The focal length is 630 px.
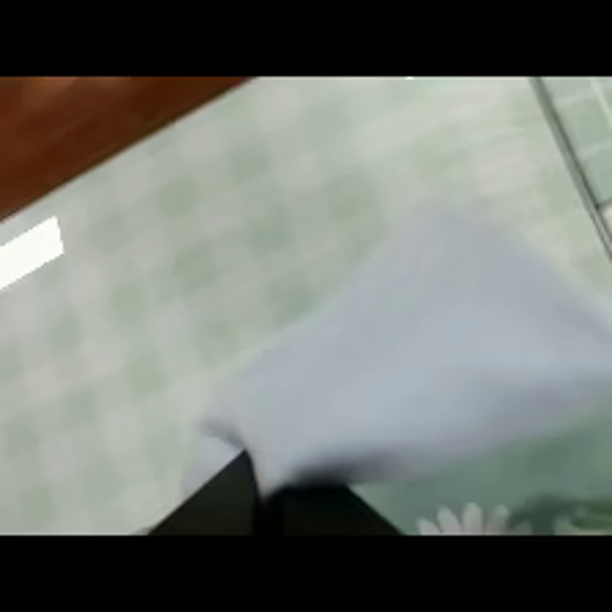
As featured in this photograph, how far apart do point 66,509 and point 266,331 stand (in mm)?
269

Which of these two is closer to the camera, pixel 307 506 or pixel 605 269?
pixel 307 506

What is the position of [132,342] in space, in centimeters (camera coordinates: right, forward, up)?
(-13.4, 62.7, -0.3)

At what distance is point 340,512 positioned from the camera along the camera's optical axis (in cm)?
14.2

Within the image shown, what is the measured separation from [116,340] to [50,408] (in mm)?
102

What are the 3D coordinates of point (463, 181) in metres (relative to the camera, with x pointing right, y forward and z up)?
(0.167, 0.530, 0.134)

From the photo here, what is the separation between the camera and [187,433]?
590 mm

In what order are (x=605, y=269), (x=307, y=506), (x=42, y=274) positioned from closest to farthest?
(x=307, y=506)
(x=605, y=269)
(x=42, y=274)

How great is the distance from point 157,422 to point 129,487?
0.068 m

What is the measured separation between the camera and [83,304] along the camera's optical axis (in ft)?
2.147

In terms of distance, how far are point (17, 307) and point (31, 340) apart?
0.141 feet

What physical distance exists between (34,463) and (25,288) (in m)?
0.189

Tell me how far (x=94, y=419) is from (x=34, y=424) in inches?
2.92

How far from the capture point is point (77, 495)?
24.48 inches

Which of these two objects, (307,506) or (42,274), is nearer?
(307,506)

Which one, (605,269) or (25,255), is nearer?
(605,269)

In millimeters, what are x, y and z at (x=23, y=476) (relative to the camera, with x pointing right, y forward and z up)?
(-251, 649, -142)

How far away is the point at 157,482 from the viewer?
1.940 ft

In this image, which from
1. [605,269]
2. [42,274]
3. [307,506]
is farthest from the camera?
[42,274]

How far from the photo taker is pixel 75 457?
63.0cm

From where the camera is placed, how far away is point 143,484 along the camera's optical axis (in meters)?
0.596

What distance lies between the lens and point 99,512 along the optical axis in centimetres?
60.8

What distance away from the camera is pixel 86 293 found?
655mm
